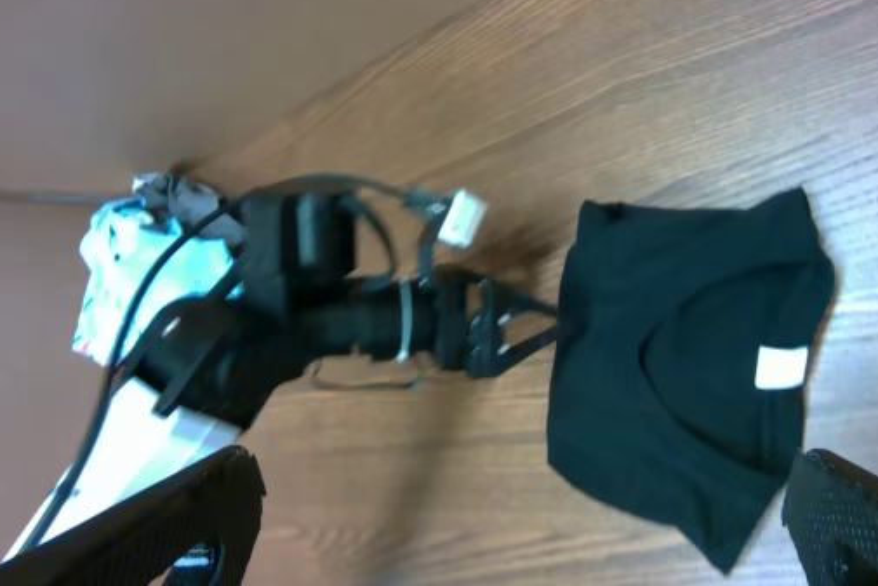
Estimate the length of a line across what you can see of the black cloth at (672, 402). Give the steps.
Physical span ~ 25.3 cm
Opposite edges: (648, 517), (713, 211)
Span in the image = sqrt((713 - 648)**2 + (517 - 211)**2) = 313 px
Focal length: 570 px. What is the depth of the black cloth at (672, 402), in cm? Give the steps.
Depth = focal length * physical span / span in the image = 570 * 25.3 / 313 = 46.1 cm
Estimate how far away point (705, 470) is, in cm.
43.8
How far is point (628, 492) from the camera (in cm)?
46.6
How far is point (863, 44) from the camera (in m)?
0.41
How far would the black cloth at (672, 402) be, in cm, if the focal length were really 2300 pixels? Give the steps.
Depth = focal length * physical span / span in the image = 2300 * 25.3 / 313 = 185.9 cm
